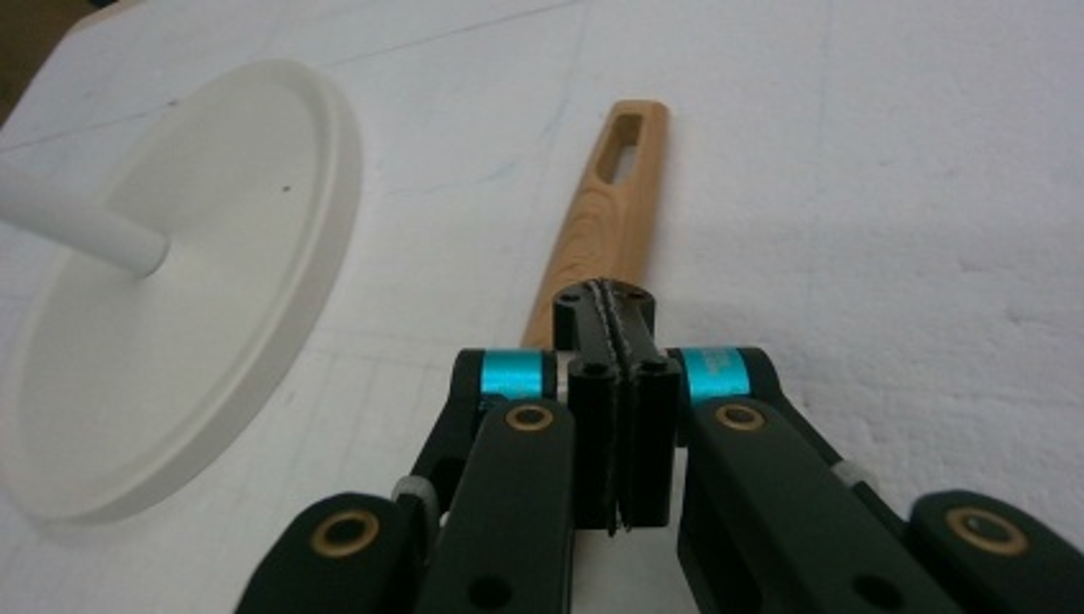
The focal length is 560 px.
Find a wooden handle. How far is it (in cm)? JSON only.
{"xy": [604, 241], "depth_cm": 12.5}
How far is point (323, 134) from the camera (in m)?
0.207
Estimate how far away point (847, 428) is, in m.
0.103
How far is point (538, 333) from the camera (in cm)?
12.5
